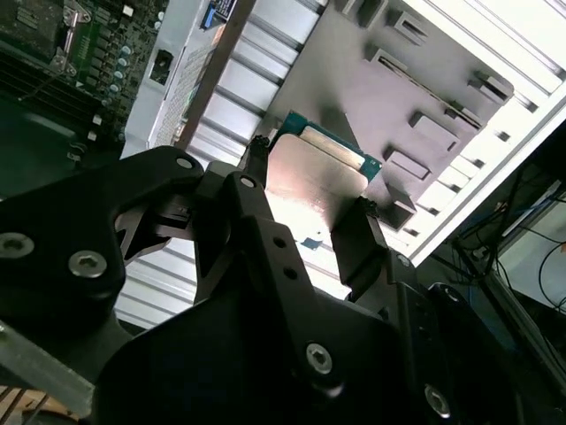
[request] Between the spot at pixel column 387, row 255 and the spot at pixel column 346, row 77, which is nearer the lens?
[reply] It's the spot at pixel column 387, row 255.
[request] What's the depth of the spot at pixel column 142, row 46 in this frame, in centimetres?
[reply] Around 34.0 cm.
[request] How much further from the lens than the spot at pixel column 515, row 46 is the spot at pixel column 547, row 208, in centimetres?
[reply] The spot at pixel column 547, row 208 sits 90.5 cm further back.
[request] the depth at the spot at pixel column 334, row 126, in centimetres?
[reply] About 36.4 cm.
